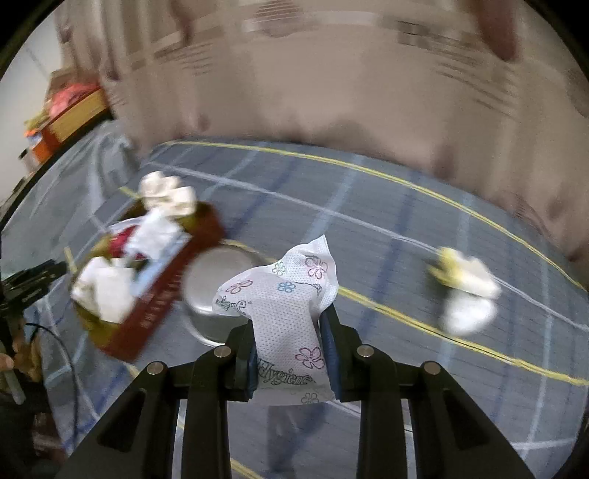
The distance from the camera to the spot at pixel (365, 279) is 253 millimeters.
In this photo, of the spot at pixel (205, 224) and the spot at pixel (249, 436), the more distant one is the spot at pixel (205, 224).
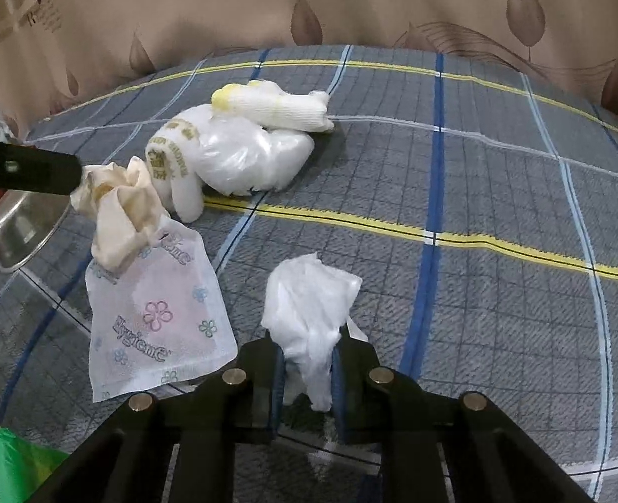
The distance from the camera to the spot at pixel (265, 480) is 90 millimeters.
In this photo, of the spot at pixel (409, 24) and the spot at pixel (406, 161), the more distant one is the spot at pixel (409, 24).
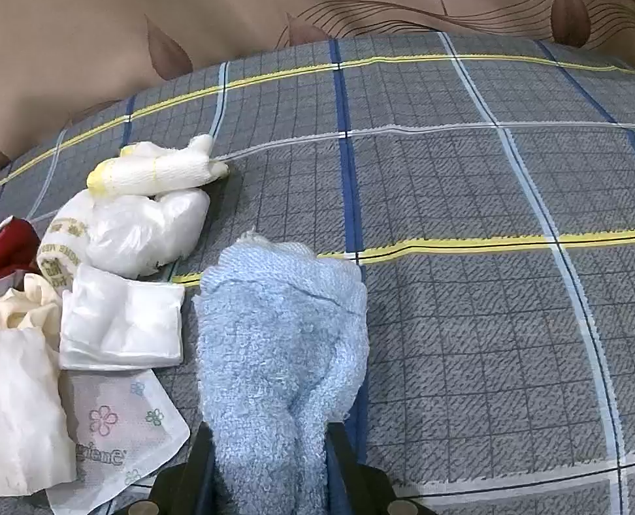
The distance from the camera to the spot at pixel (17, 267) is 192 millimeters.
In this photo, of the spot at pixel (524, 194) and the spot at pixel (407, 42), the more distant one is the spot at pixel (407, 42).
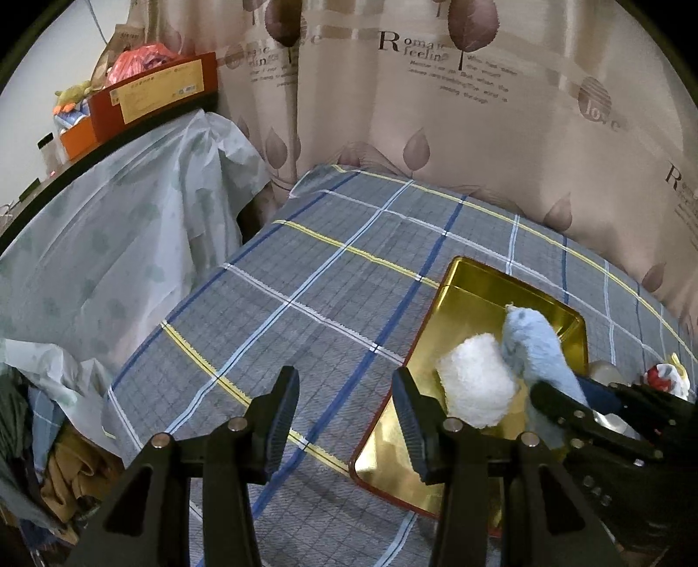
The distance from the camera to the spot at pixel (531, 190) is 344 millimeters.
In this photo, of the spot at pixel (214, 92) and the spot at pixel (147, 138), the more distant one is the spot at pixel (214, 92).
